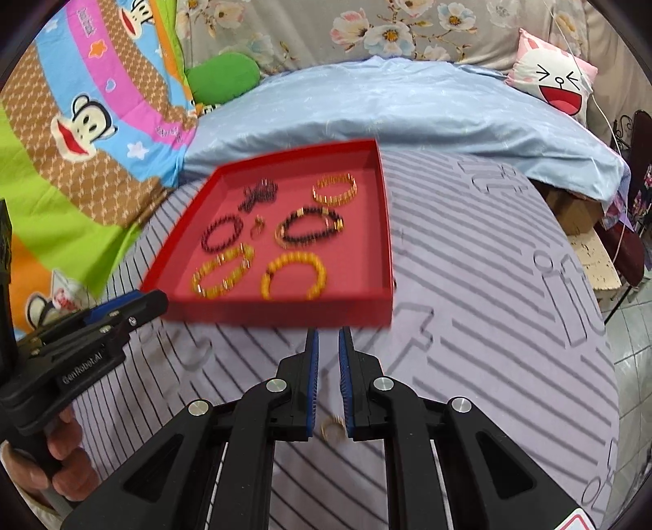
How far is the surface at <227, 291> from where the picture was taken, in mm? ~242 mm
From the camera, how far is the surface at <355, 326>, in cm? ~18.8 cm
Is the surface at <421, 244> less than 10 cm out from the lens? no
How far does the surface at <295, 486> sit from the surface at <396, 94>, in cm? ~69.9 cm
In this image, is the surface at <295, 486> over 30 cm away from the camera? no
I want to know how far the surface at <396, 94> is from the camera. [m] ~0.476 m
